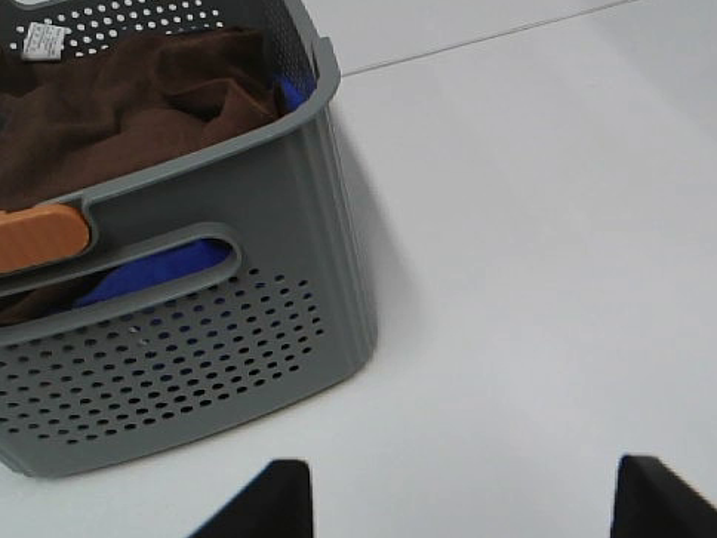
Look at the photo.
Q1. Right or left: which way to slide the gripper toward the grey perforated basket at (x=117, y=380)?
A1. left

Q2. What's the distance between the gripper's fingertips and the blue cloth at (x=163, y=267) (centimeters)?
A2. 26.5 cm

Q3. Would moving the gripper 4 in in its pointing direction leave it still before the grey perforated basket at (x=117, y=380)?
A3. yes

